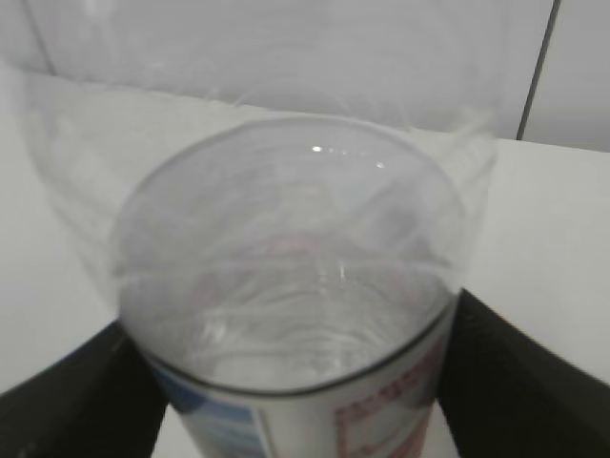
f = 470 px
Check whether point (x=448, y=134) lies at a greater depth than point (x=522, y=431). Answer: yes
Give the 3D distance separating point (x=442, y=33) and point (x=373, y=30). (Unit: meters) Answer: 0.045
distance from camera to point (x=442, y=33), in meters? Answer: 0.297
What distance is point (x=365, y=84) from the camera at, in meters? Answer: 0.326
